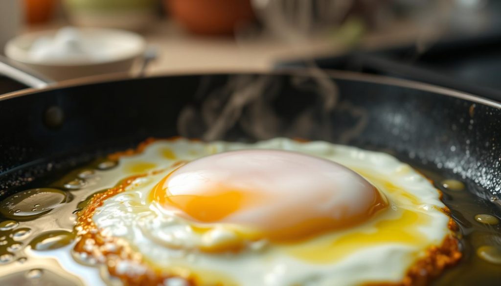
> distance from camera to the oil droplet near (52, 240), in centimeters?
~14.8 cm
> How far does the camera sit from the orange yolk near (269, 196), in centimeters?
~14.7 cm
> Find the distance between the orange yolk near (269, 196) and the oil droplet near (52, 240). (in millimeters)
~41 mm
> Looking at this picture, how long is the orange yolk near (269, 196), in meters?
~0.043 m
